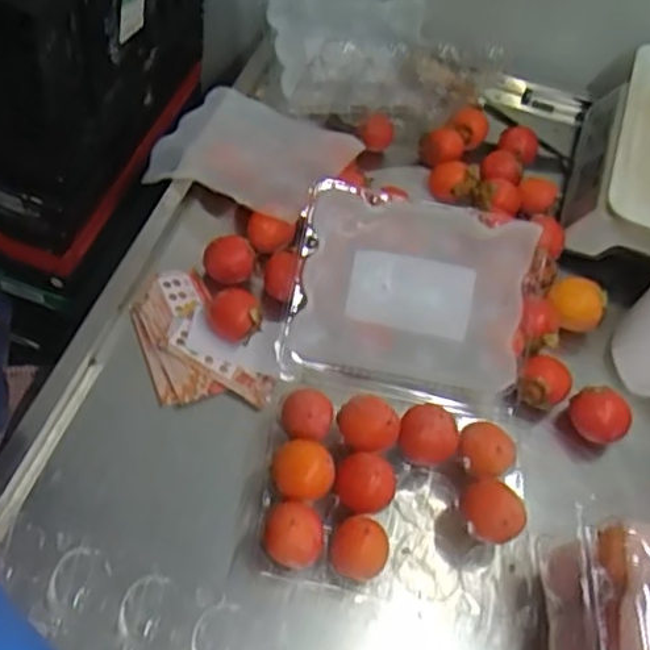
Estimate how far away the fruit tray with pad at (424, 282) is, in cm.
61.4
